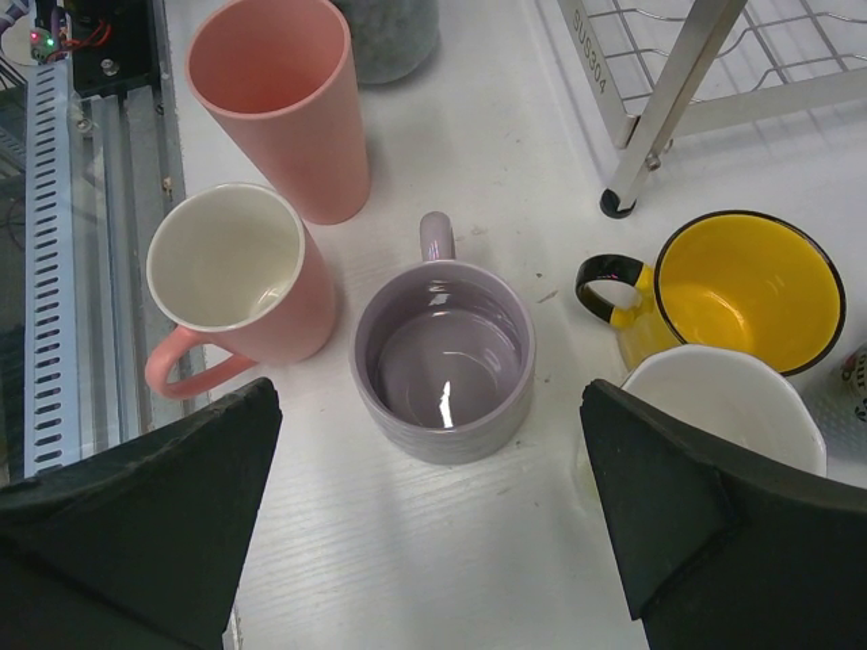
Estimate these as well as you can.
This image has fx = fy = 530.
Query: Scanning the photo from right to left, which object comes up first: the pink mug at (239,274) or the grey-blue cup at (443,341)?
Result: the grey-blue cup
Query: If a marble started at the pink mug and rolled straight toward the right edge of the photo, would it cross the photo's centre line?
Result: yes
